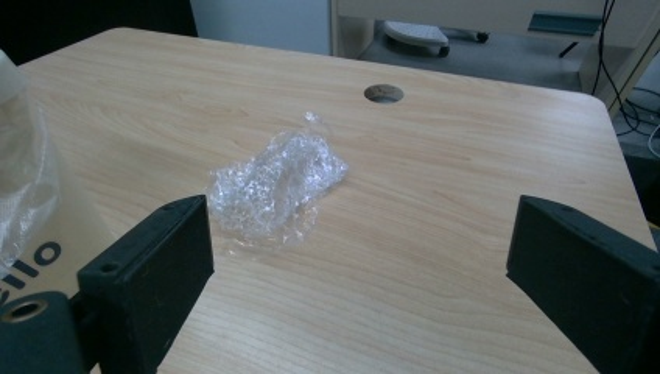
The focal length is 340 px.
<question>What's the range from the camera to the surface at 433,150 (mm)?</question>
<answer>338 mm</answer>
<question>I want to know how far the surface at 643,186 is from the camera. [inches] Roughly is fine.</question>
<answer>46 in</answer>
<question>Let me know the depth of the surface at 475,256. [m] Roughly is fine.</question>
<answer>0.25 m</answer>
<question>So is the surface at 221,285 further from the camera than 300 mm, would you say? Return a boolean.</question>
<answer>false</answer>
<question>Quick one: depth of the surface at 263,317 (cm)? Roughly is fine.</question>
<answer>22 cm</answer>
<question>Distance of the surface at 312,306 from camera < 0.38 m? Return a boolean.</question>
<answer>true</answer>
